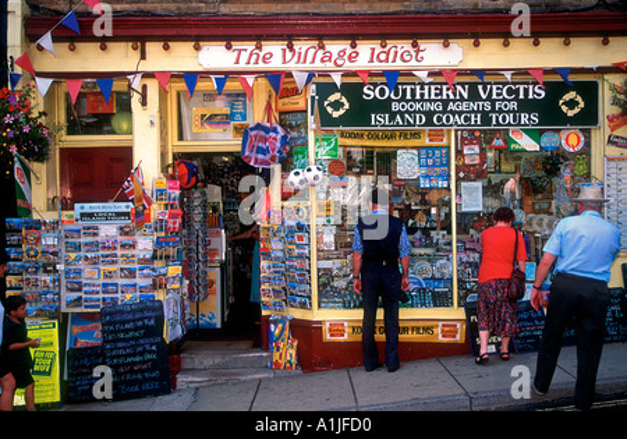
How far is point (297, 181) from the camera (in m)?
7.51
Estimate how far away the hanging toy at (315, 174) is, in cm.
749.6
